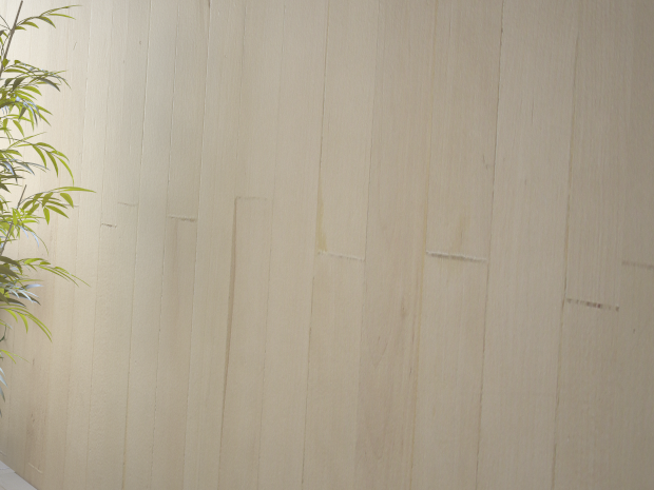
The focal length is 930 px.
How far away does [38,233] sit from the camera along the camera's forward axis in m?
3.62

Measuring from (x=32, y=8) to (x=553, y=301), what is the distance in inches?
108

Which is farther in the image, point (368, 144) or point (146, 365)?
point (146, 365)

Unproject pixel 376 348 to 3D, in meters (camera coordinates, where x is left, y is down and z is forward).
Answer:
(-0.11, 0.23, 2.13)

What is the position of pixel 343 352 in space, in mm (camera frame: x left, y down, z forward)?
(-38, 251, 2222)

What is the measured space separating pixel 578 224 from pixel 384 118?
0.57 metres

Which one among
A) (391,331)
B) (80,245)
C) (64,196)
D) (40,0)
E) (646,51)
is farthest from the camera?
(40,0)

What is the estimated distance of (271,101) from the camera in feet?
8.02

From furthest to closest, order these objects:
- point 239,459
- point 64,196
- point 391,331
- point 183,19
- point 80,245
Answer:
point 80,245 → point 64,196 → point 183,19 → point 239,459 → point 391,331

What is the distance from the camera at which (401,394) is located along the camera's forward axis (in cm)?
207

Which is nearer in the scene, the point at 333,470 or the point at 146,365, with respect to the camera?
the point at 333,470

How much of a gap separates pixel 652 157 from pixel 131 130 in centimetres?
189

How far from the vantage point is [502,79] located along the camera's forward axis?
6.07ft

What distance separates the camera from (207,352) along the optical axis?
8.78ft

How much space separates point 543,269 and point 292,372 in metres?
0.82

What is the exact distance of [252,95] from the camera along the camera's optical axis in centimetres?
251

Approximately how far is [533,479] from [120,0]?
213cm

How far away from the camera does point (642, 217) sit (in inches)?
63.8

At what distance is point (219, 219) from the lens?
2.63m

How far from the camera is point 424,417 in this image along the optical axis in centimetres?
202

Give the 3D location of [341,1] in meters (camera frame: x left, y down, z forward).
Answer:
(-0.03, -0.59, 2.23)

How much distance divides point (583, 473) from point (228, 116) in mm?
1381

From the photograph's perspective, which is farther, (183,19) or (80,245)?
(80,245)
